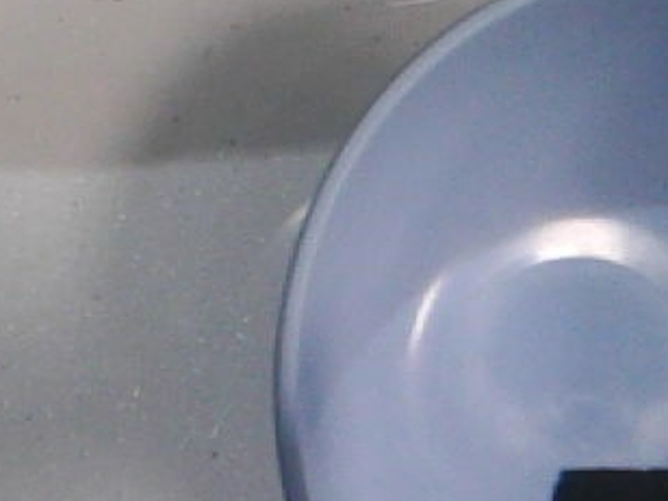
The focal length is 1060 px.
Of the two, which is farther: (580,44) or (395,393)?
(395,393)

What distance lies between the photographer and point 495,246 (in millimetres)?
219

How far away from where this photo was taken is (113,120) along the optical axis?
0.691 feet

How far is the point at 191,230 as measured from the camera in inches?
8.24

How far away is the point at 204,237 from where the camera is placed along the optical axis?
209 mm

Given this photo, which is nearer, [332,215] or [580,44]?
[332,215]

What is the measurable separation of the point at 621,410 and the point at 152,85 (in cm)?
11.4

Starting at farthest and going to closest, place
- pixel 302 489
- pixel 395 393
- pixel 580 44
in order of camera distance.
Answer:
pixel 395 393 → pixel 580 44 → pixel 302 489

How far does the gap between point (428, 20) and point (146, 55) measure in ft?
0.19

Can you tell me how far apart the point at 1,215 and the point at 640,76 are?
0.400ft

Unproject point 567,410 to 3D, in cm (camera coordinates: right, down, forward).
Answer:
(4.6, 3.2, 21.5)

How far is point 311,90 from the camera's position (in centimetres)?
21.9

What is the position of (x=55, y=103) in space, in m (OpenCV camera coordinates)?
(-0.055, -0.029, 0.209)

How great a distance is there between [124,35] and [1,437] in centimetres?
8.3

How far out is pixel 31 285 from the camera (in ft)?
0.66

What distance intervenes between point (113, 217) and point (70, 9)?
44mm

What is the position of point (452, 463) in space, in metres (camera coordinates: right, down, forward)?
(0.023, 0.042, 0.209)

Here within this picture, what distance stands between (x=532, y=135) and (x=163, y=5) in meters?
0.08

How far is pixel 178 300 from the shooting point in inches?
8.12

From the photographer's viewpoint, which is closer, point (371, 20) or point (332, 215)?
point (332, 215)

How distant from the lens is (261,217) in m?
0.21

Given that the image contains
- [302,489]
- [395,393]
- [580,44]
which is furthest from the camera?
[395,393]

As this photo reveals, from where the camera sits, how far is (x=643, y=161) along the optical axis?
21.4cm
